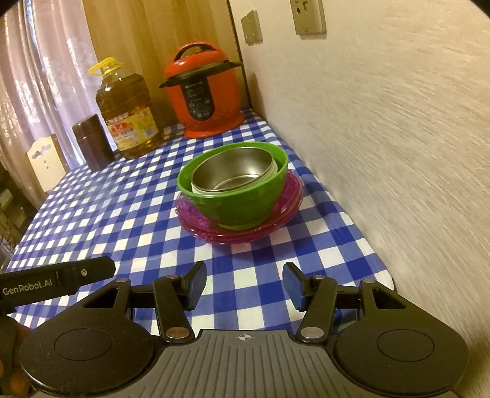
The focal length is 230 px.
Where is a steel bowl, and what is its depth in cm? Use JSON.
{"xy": [232, 169], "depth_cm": 35.7}
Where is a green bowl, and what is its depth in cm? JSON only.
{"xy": [240, 209], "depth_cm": 27.0}
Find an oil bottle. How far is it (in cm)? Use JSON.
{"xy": [123, 98], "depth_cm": 56.6}
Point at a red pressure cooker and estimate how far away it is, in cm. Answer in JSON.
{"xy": [201, 86], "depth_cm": 54.7}
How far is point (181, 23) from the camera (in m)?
0.58
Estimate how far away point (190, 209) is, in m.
0.34
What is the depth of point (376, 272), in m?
0.24
